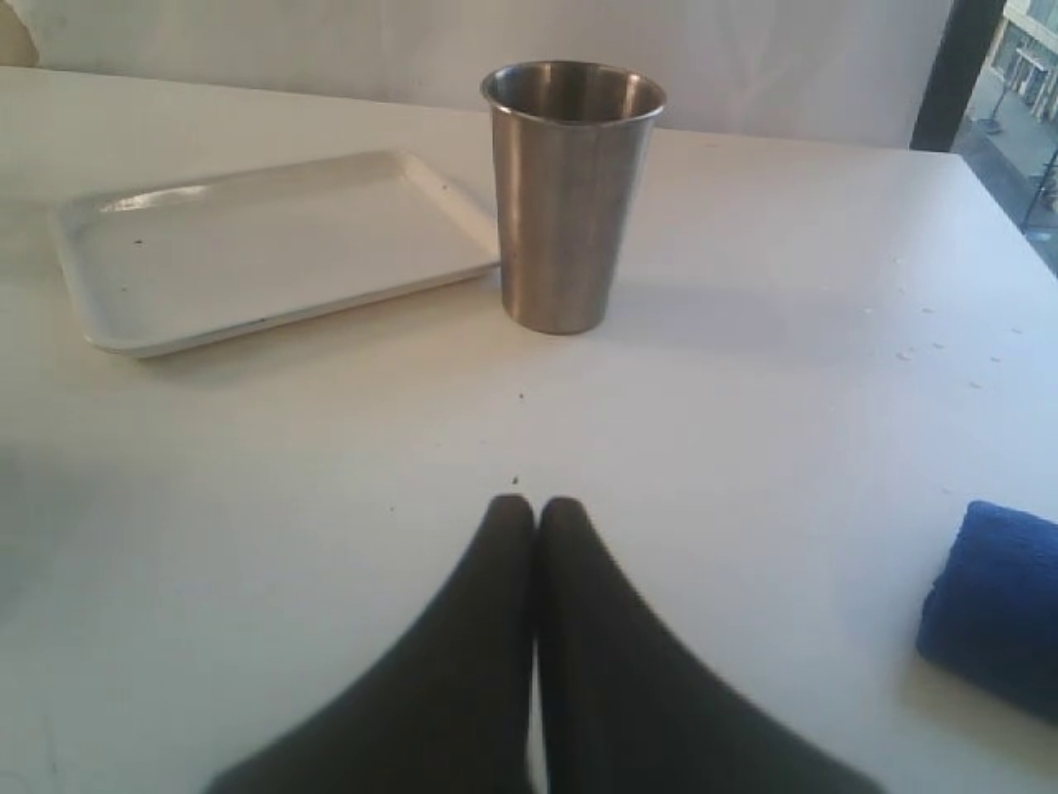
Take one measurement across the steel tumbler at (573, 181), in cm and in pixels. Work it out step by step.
Physical span ~ 14.2 cm
Opposite edges: (573, 62), (573, 333)
Span in pixels = 333 - 62 = 271 px
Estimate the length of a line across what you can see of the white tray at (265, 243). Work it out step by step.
Physical span ~ 24.9 cm
Opposite edges: (67, 284), (484, 215)
Span in pixels = sqrt((484 - 67)**2 + (284 - 215)**2) = 423 px
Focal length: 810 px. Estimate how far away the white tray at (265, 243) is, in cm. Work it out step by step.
Distance from the camera = focal length * physical span / span in pixels = 810 * 24.9 / 423 = 47.7 cm
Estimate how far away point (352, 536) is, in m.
0.333
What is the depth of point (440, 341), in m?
0.448
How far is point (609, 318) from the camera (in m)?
0.474
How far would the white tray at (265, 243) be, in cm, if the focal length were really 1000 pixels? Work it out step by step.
Distance from the camera = focal length * physical span / span in pixels = 1000 * 24.9 / 423 = 58.9 cm
